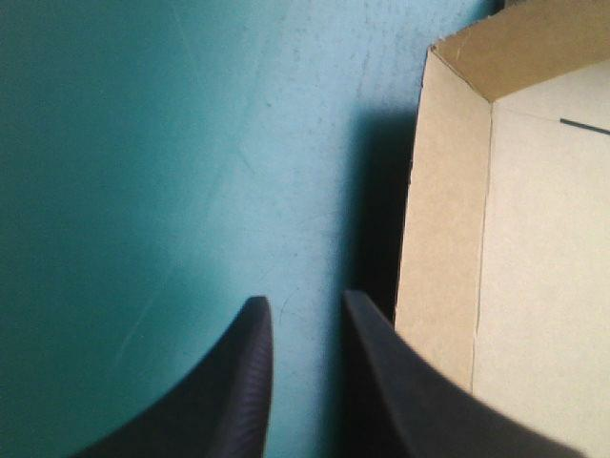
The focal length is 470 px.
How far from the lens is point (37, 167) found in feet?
0.82

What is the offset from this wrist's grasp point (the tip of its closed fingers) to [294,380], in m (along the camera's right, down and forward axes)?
(-0.006, 0.069, 0.152)

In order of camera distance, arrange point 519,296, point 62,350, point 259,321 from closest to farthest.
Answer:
point 259,321 < point 62,350 < point 519,296

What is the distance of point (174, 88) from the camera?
27.3 centimetres

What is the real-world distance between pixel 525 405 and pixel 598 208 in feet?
0.49

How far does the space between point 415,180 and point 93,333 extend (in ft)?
0.60

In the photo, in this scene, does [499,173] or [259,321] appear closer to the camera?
[259,321]

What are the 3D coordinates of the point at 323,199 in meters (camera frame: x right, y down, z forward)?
(0.014, -0.003, 0.288)

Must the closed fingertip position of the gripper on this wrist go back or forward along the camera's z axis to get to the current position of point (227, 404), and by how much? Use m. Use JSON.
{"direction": "back", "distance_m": 0.048}

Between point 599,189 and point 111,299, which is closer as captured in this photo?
point 111,299

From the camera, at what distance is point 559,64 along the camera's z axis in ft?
0.92

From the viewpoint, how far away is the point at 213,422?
0.219 ft

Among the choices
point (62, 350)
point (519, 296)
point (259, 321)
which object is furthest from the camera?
point (519, 296)

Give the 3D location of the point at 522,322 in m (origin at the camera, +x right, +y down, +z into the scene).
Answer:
(0.149, 0.079, 0.320)

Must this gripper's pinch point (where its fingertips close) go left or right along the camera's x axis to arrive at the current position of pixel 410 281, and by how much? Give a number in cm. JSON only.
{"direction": "right", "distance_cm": 5.6}

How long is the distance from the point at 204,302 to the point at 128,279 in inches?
1.67

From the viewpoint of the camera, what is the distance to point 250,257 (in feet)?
0.89

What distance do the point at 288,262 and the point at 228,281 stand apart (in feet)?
0.12

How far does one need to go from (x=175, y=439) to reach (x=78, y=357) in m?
0.20

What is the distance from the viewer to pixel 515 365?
0.32 m

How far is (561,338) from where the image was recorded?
32.7cm

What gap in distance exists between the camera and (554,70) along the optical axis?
0.29 metres

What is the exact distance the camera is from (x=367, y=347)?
88mm

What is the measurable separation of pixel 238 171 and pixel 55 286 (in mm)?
112

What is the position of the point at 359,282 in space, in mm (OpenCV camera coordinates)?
(36, 48, 289)

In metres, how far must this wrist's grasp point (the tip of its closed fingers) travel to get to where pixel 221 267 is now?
0.15

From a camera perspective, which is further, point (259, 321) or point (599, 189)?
point (599, 189)
